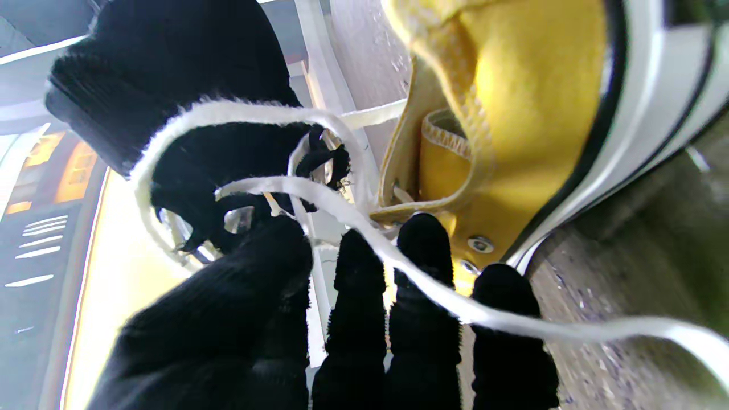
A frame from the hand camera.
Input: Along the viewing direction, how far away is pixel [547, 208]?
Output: I'd estimate 3.3in.
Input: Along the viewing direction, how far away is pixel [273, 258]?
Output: I'd estimate 3.1in.
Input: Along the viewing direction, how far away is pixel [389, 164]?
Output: I'd estimate 4.9in.
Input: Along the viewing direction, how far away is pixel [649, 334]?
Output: I'd estimate 3.8in.
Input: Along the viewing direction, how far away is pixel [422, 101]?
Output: I'd estimate 4.4in.
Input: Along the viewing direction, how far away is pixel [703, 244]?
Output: I'd estimate 3.1in.
